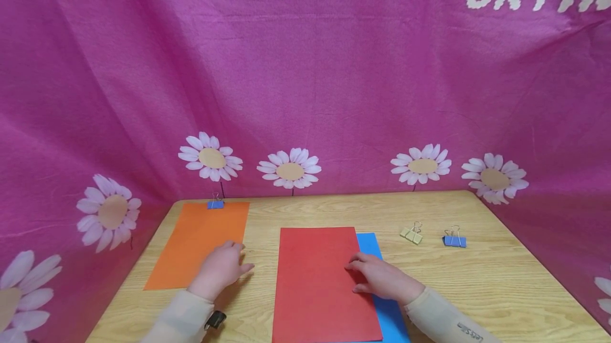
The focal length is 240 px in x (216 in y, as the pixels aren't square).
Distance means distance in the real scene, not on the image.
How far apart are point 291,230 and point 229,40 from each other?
52.3cm

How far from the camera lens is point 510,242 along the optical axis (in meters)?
0.614

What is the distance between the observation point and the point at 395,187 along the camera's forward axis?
0.789 meters

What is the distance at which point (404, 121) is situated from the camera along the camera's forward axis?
599mm

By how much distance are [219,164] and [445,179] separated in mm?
712

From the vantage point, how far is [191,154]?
67.4 cm

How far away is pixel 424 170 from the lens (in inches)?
28.64

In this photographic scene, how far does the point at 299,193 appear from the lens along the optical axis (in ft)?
2.583

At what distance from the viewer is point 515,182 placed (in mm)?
619

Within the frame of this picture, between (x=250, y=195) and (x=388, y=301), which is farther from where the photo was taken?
(x=250, y=195)

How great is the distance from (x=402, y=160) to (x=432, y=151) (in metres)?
0.084

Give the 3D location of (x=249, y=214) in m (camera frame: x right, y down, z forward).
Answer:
(-0.161, 0.149, 0.742)

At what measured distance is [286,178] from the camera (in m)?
0.718

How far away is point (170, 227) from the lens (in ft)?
2.299

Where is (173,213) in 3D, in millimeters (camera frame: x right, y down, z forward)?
(-398, 145, 744)

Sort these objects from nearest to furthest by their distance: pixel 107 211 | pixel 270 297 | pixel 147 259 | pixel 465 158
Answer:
pixel 107 211 → pixel 270 297 → pixel 147 259 → pixel 465 158

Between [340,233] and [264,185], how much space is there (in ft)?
0.930

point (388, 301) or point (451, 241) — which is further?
point (451, 241)

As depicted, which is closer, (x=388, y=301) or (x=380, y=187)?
(x=388, y=301)

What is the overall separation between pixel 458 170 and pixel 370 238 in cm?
37.4

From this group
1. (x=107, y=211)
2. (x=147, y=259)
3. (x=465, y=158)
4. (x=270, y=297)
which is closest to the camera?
(x=107, y=211)

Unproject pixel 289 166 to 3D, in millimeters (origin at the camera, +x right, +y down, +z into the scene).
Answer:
(-34, -17, 674)

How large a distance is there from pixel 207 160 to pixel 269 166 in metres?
0.187
